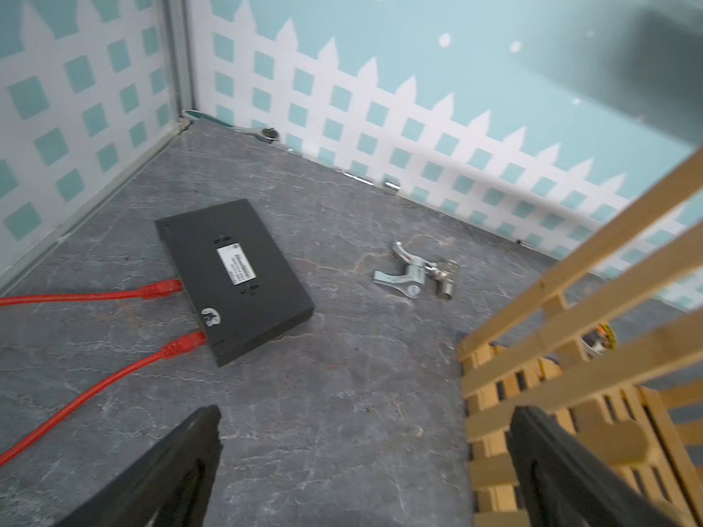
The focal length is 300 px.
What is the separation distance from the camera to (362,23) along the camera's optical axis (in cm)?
37.9

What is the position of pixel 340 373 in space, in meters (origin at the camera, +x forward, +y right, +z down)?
(0.305, -0.010, 0.102)

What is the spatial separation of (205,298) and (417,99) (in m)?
0.37

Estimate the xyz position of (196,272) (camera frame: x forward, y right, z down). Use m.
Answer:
(0.294, -0.147, 0.007)

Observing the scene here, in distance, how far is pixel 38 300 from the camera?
0.798ft

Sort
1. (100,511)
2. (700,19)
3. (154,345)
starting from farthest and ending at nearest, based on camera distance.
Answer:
(700,19), (154,345), (100,511)

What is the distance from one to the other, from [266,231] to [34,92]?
0.24 meters

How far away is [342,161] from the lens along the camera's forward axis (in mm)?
522

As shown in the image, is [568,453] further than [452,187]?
No

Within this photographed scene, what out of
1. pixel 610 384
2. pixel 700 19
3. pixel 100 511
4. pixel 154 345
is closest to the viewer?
pixel 100 511

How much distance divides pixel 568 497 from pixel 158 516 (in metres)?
0.10

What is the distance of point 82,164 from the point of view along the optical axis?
360mm

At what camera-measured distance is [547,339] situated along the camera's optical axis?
0.782ft

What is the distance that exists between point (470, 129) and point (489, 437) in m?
0.39

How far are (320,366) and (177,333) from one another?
134 mm

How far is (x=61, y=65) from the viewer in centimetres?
30.3

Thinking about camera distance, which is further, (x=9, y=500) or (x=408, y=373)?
(x=408, y=373)

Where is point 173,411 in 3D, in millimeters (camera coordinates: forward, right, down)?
(250, -142, 110)

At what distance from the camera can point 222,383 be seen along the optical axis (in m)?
0.27

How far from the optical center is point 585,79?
378 mm

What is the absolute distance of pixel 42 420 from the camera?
0.23 m

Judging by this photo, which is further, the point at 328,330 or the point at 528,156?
the point at 528,156

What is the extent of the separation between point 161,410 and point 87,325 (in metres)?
0.10
